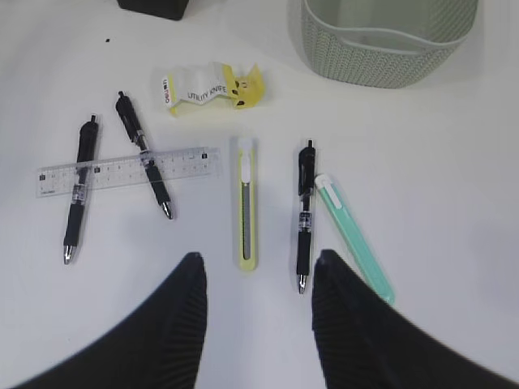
The fingertips would draw level with the knife at 247,211 after a forward move of 9 in.
